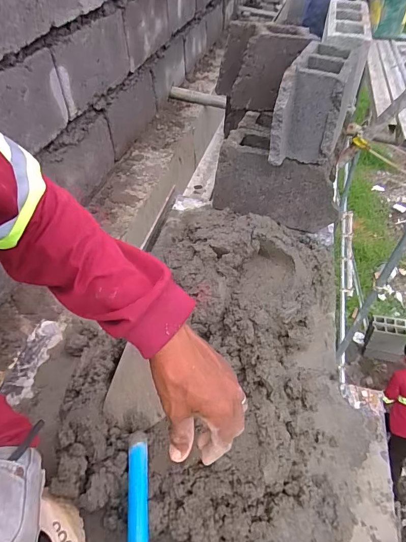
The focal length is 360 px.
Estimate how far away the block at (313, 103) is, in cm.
84.5
